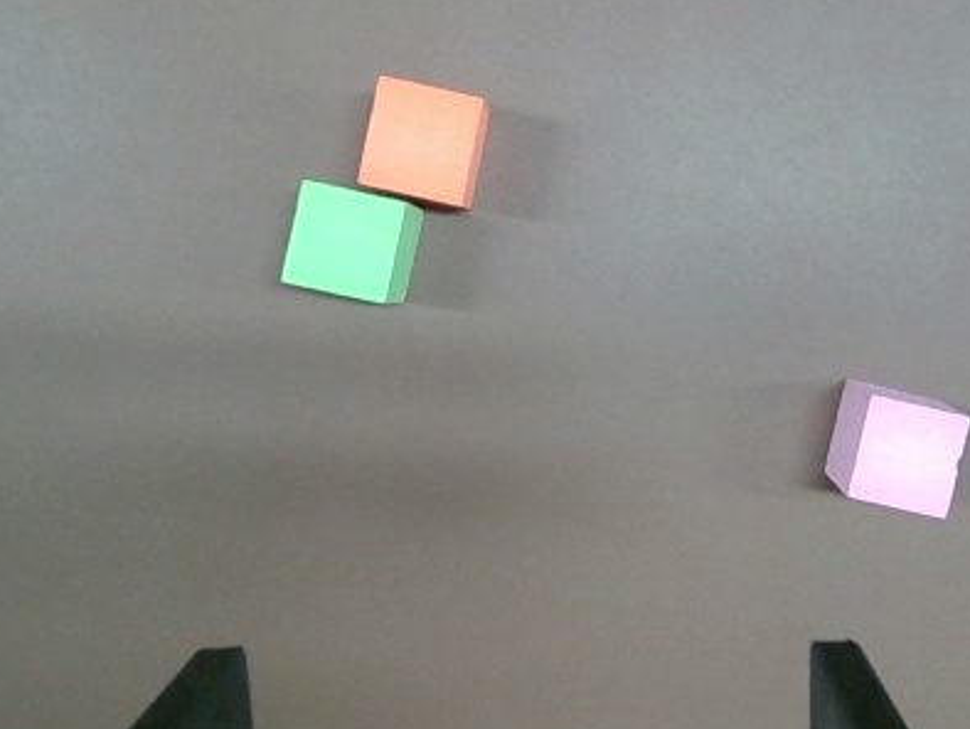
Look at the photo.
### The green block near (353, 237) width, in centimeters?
7.1

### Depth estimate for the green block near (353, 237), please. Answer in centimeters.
54.2

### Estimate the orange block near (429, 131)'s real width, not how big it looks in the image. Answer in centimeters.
6.5

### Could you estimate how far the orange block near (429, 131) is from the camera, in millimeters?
536

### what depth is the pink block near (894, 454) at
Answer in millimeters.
547

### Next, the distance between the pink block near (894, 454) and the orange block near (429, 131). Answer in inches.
12.7

